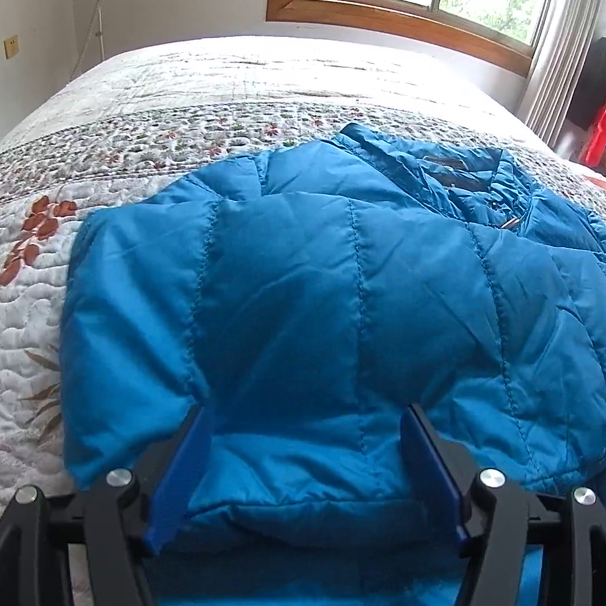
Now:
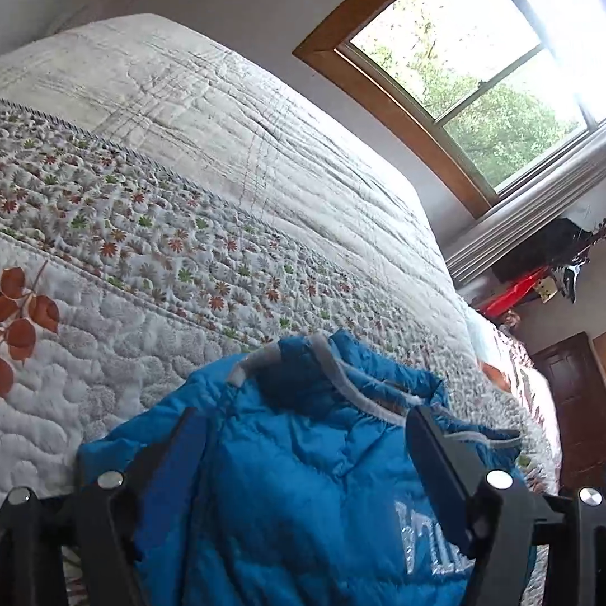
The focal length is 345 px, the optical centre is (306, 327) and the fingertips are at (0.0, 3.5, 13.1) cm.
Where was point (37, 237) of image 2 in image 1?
[58, 181]
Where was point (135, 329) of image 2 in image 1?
[139, 188]
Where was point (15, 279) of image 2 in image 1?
[42, 202]
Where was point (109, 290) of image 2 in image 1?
[117, 178]
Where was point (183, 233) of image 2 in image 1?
[176, 128]
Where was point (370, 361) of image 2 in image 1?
[399, 143]
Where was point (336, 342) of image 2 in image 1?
[341, 133]
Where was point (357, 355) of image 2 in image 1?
[378, 139]
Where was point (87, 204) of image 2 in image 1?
[92, 148]
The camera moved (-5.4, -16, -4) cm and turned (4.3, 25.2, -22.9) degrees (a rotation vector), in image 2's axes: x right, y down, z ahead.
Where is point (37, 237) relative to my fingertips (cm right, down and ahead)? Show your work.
Same point in image 1: (58, 181)
Lens distortion: too large to triangulate
Depth by eye ≈ 18.9 cm
Right of the camera ≈ -19.8 cm
Down from the camera ≈ -6.6 cm
Offset = (right, down, depth) - fingertips = (-19.8, -6.6, 18.9) - (0.0, 3.5, 13.1) = (-19.8, -10.1, 5.8) cm
Between the fingers? no
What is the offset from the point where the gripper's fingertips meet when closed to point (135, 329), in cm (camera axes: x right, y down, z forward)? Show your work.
Same point in image 1: (139, 188)
Lens distortion: too large to triangulate
Depth by eye ≈ 21.8 cm
Right of the camera ≈ -11.9 cm
Down from the camera ≈ 0.1 cm
Offset = (right, down, depth) - fingertips = (-11.9, 0.1, 21.8) - (0.0, 3.5, 13.1) = (-11.9, -3.4, 8.7) cm
Between the fingers? no
